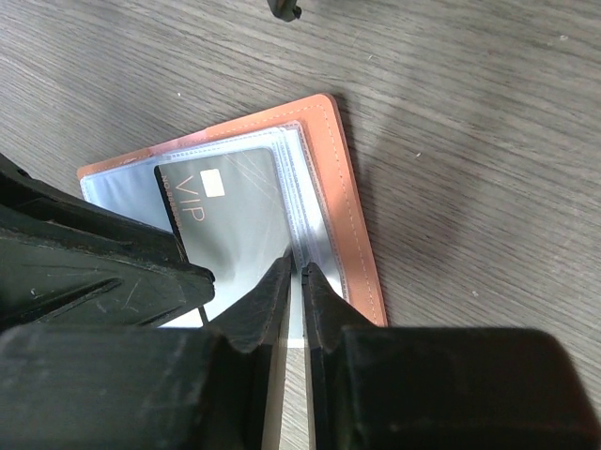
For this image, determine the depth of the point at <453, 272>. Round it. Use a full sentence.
The distance from the camera to the point at <453, 272> is 5 inches.

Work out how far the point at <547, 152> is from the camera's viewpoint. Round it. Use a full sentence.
The point at <547, 152> has a depth from the camera of 4 inches.

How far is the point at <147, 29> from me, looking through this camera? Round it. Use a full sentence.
The distance between the lens and the point at <147, 29> is 6 inches.

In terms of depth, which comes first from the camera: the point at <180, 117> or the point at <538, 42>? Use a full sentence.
Between the point at <180, 117> and the point at <538, 42>, the one closer to the camera is the point at <538, 42>.

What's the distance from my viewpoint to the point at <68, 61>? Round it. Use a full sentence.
The distance between the lens and the point at <68, 61> is 7 inches.

